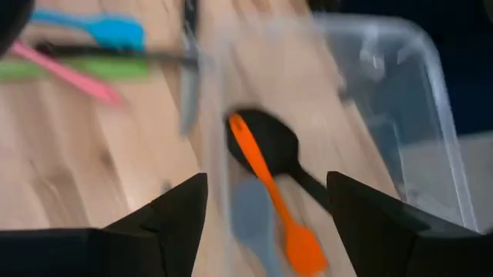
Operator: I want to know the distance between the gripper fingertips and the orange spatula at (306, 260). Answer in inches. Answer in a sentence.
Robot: The gap from the gripper tips to the orange spatula at (306, 260) is around 9.3 in.
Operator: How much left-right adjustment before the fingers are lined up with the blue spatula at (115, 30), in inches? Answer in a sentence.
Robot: The left/right displacement of the blue spatula at (115, 30) relative to the tool tip is 7.1 in to the left.
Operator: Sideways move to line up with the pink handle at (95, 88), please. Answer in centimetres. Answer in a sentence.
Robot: The off-center distance of the pink handle at (95, 88) from the gripper centerline is 19.1 cm to the left.
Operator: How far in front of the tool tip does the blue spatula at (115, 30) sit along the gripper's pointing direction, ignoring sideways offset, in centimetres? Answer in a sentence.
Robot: Looking down the gripper's axis, the fingertips are behind the blue spatula at (115, 30) by 24.7 cm.
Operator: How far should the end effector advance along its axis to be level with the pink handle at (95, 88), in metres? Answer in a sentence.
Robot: Ignoring sideways offset, the pink handle at (95, 88) is ahead of the fingertips along the approach axis by 0.198 m.
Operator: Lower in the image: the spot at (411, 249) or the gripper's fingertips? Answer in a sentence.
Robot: The spot at (411, 249) is lower in the image.
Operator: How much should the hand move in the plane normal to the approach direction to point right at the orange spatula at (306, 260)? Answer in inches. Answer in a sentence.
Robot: The in-plane displacement from the gripper axis to the orange spatula at (306, 260) amounts to 2.4 in to the right and 7.2 in down.
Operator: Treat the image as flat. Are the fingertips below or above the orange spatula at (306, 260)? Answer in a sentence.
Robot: In the image, the fingertips are above the orange spatula at (306, 260).
